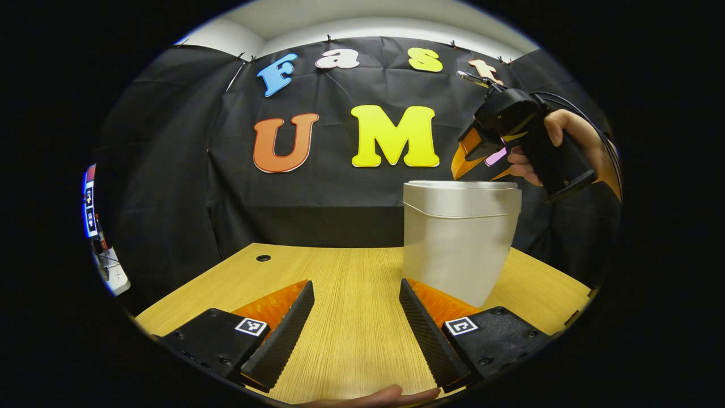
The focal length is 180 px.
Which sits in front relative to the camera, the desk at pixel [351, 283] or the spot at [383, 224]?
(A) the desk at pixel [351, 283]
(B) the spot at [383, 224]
(A)
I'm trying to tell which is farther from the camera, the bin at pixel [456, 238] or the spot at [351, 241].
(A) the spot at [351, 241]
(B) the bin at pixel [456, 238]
(A)
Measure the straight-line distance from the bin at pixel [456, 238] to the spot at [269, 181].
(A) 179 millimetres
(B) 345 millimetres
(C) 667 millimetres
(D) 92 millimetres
(C)
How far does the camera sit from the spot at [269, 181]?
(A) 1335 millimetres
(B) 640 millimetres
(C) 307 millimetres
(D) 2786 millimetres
(B)
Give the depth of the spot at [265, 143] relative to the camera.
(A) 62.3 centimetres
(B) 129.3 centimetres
(A)
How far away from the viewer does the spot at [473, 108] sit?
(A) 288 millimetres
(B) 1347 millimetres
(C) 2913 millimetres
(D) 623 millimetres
(D)
